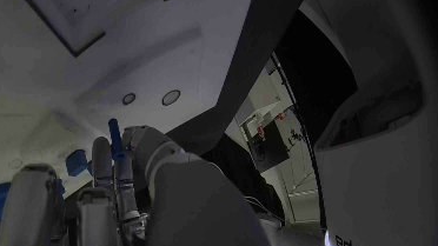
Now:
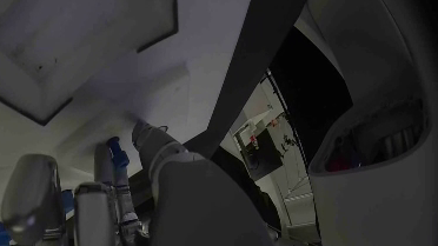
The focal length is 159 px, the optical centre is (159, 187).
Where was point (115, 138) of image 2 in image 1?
[132, 96]
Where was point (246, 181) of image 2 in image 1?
[252, 172]
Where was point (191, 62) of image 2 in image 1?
[205, 28]
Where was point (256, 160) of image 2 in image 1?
[262, 152]
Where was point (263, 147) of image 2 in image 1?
[269, 139]
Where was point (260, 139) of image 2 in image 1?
[267, 130]
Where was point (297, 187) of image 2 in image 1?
[302, 183]
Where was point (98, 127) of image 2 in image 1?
[118, 80]
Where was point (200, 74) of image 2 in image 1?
[213, 42]
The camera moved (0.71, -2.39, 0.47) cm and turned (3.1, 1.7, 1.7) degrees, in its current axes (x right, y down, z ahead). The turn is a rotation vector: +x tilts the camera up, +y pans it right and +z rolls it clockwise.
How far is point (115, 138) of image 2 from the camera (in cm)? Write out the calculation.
Same point in image 1: (132, 96)
Lens distortion: too large to triangulate
Estimated depth ≈ 12.8 cm
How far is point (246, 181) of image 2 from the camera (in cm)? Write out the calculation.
Same point in image 1: (252, 172)
Lens distortion: too large to triangulate
Estimated depth ≈ 134.4 cm
